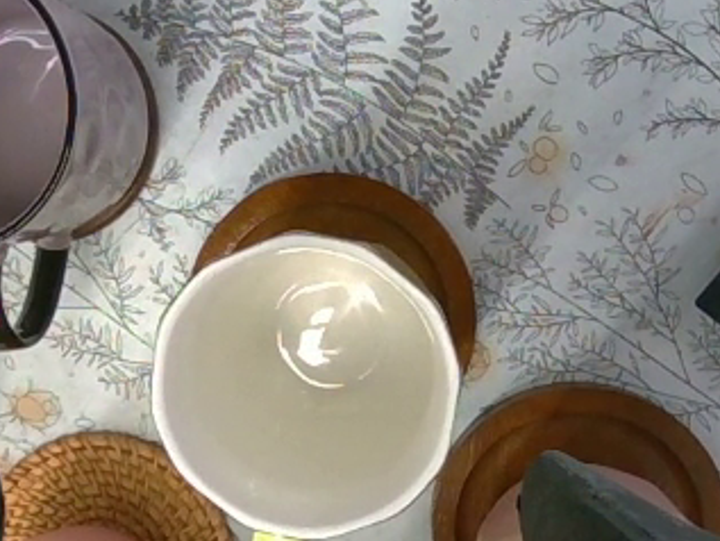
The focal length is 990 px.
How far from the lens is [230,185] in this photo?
1.248 feet

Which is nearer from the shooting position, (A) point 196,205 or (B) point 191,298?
(B) point 191,298

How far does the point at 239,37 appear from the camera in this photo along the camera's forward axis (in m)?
0.38

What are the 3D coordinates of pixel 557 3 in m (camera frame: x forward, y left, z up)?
(0.370, -0.070, 0.095)

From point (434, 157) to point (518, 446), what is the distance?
112 mm

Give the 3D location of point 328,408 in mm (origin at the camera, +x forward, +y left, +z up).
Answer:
(330, 11, -47)

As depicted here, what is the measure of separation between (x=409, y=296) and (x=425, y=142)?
0.389 feet

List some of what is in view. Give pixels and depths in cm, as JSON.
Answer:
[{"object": "woven coaster", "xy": [126, 487], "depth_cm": 38.5}]

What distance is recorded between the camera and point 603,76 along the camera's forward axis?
37.1 centimetres

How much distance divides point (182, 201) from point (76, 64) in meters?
0.10

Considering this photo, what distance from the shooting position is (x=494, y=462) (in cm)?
37.5

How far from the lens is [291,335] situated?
1.104ft

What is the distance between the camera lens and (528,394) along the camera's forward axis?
1.220ft

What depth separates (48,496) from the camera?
0.39 metres

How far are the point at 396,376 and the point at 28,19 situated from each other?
7.74 inches

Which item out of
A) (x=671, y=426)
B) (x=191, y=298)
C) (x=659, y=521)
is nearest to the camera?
(x=659, y=521)

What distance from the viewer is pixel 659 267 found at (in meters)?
0.38

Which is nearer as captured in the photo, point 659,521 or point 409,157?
point 659,521
